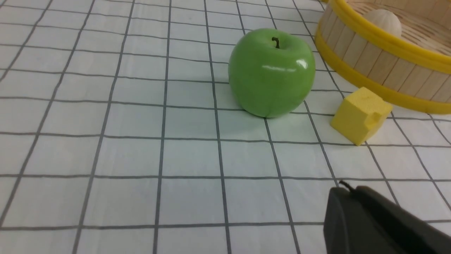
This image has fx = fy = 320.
Q1. For my lab report, what is the width of the green apple at 271,62?
A1. 0.076 m

Q2. The green apple at 271,62 or the basket at 400,66, which one's closer?
A2. The green apple

